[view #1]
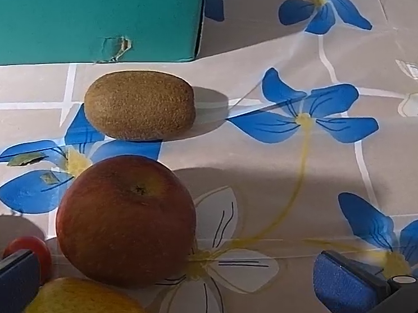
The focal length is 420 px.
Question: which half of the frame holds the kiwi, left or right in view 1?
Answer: left

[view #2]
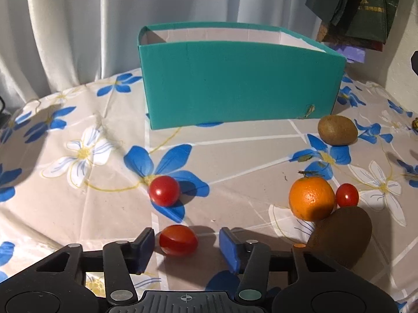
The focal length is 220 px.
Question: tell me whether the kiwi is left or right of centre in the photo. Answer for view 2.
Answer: right

